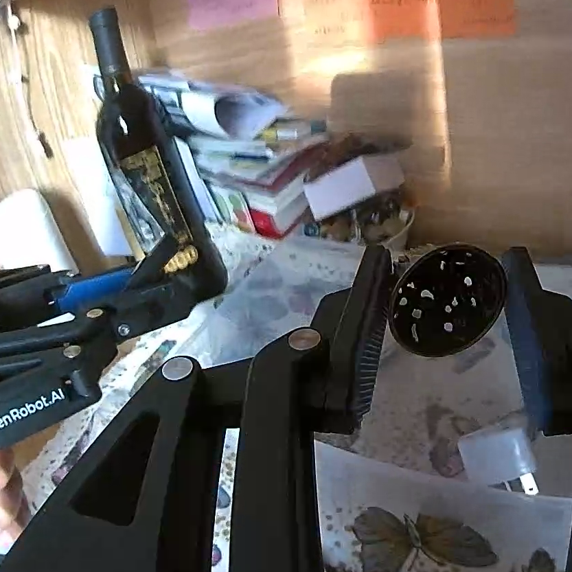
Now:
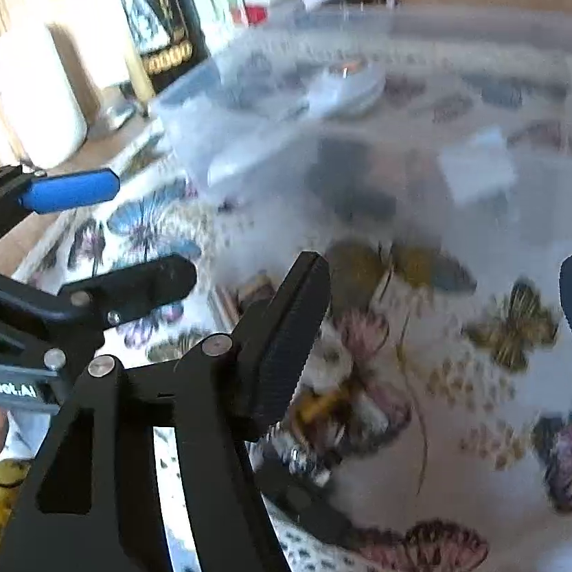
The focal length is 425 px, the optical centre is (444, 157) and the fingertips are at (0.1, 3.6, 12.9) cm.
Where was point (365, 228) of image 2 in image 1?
[390, 498]
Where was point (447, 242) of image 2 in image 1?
[469, 517]
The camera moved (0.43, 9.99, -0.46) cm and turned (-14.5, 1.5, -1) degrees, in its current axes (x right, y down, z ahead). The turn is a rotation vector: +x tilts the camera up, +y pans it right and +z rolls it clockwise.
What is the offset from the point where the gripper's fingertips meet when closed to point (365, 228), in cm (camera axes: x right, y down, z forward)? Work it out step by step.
Same point in image 1: (390, 498)
Lens distortion: too large to triangulate
Depth by eye: about 22.2 cm
Right of the camera = (x - centre x) * depth / focal length = (365 - 444) * 22.2 / 425 = -4.1 cm
Down from the camera = (y - centre y) * depth / focal length = (228 - 157) * 22.2 / 425 = 3.7 cm
From the fingertips = (right, down, depth) - fingertips = (-4.1, 3.7, 22.2) - (0.1, 3.6, 12.9) = (-4.2, 0.1, 9.3) cm
Is that point where the fingertips would close? no
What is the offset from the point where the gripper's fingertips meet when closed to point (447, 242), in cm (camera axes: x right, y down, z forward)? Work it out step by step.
Same point in image 1: (469, 517)
Lens distortion: too large to triangulate
Depth by eye: about 21.3 cm
Right of the camera = (x - centre x) * depth / focal length = (447 - 444) * 21.3 / 425 = 0.2 cm
Down from the camera = (y - centre y) * depth / focal length = (242 - 157) * 21.3 / 425 = 4.3 cm
From the fingertips = (right, down, depth) - fingertips = (0.2, 4.3, 21.3) - (0.1, 3.6, 12.9) = (0.1, 0.7, 8.4) cm
Is that point where the fingertips would close? no
